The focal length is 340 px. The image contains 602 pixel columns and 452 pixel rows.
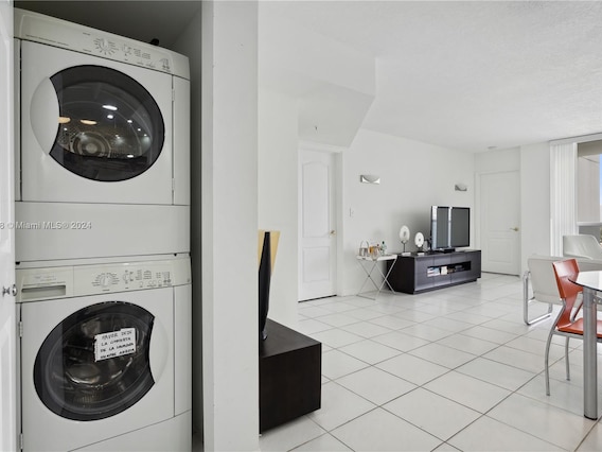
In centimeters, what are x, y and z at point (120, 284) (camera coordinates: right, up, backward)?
(-79, -26, -148)

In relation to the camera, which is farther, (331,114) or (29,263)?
(331,114)

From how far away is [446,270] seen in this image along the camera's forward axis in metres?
5.92

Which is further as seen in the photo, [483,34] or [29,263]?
[483,34]

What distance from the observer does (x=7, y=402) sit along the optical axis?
113cm

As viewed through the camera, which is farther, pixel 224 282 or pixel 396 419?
pixel 396 419

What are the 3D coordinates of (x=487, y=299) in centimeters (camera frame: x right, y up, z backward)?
(272, -108, -509)

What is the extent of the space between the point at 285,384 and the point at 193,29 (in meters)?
2.03

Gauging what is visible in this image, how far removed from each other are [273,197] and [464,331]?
2.43m

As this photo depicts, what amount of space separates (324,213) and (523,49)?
298cm

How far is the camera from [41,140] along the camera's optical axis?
132cm

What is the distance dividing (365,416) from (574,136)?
6.67 meters

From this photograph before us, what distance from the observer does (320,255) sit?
5116mm

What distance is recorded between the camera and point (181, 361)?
1.63 meters

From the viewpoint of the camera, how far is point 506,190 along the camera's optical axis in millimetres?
7231

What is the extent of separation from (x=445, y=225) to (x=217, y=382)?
558 cm

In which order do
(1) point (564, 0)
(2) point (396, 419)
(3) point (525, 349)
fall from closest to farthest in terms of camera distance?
(2) point (396, 419)
(1) point (564, 0)
(3) point (525, 349)

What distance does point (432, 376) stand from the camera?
259 cm

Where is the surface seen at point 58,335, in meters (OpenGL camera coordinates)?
(-0.98, -0.44, -1.37)

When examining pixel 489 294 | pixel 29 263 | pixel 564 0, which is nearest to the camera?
pixel 29 263

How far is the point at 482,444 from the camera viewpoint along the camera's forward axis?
180cm

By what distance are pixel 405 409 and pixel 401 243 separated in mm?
4244

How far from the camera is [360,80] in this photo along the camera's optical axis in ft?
10.3
